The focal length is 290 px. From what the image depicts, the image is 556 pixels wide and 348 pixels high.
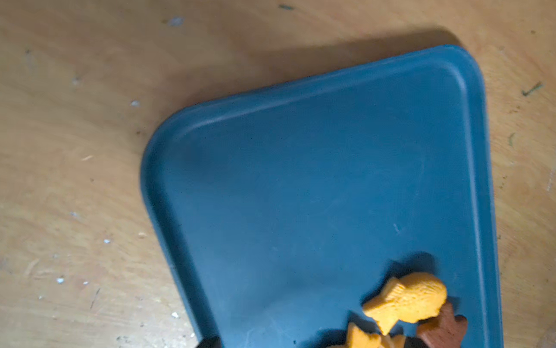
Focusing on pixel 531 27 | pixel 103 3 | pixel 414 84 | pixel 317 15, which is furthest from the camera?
pixel 531 27

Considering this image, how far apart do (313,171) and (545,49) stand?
227 mm

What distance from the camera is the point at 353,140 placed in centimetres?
18.0

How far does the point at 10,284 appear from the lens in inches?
5.60

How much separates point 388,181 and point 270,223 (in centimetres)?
8.5

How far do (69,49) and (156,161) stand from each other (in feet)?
0.184

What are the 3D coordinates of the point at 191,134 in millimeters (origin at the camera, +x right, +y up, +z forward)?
(-43, 18, 153)

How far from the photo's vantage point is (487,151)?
19.9 cm

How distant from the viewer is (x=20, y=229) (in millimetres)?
141

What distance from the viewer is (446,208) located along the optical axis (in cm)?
20.8

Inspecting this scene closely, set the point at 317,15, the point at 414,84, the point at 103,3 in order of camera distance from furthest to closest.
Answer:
the point at 414,84 > the point at 317,15 > the point at 103,3

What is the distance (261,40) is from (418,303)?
7.32 inches

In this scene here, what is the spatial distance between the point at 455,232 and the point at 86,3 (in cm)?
26.0

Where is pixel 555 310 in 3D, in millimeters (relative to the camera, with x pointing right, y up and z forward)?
(295, -136, 273)

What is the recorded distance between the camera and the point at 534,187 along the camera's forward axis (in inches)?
9.42

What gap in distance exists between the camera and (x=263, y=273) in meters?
0.173

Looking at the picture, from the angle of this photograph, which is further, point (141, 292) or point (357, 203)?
point (357, 203)

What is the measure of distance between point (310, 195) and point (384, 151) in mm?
59

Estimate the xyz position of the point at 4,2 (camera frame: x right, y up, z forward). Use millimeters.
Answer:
(-109, 64, 132)

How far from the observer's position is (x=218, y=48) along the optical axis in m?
0.155

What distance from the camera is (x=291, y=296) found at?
0.180 meters

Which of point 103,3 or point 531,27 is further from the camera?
point 531,27
